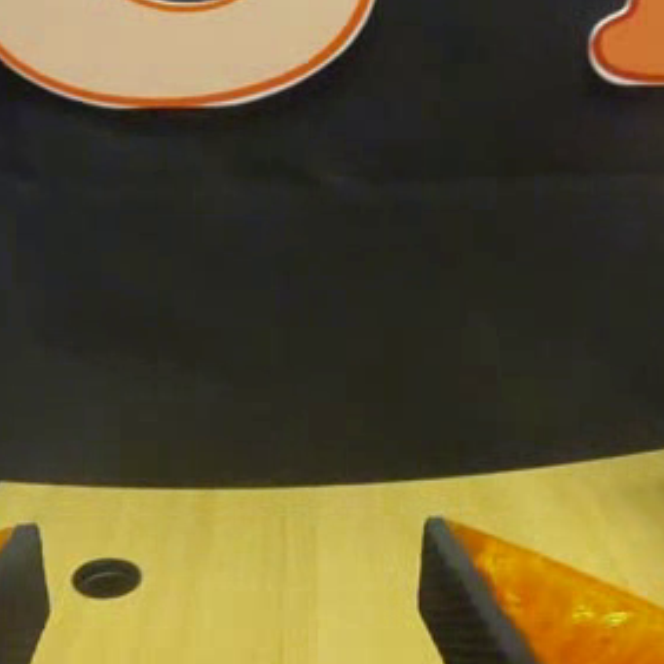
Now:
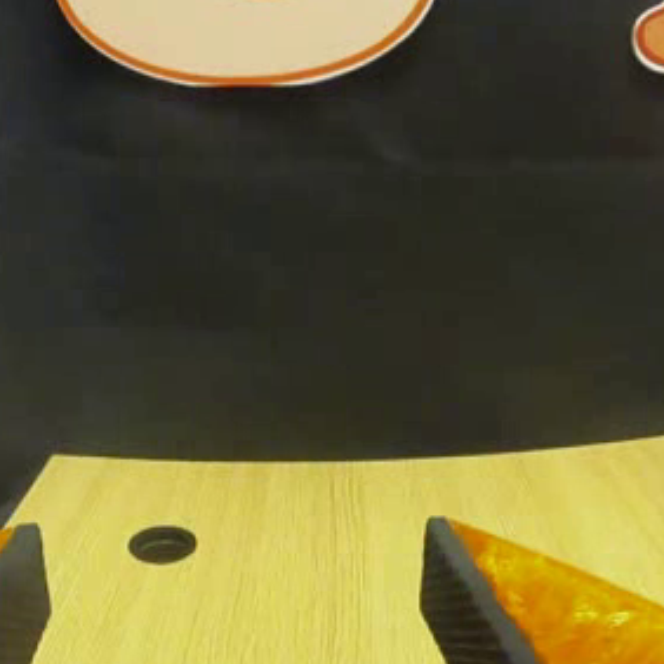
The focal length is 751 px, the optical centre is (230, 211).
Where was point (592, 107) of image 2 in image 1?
[546, 123]
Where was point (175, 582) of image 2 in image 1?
[120, 612]
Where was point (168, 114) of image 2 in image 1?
[95, 137]
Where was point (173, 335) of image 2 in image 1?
[109, 364]
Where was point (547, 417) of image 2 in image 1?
[504, 442]
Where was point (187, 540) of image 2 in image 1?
[131, 572]
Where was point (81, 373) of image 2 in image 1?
[19, 402]
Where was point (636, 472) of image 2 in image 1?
[599, 494]
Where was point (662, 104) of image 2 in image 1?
[622, 118]
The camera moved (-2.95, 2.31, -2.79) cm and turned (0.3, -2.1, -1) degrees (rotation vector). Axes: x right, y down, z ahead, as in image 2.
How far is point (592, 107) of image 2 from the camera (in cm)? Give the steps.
Same point in image 1: (546, 123)
Lens distortion: too large to triangulate
Depth ≈ 48.8 cm
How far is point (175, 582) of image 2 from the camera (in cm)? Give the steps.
Same point in image 1: (120, 612)
Lens distortion: too large to triangulate
Depth ≈ 53.5 cm
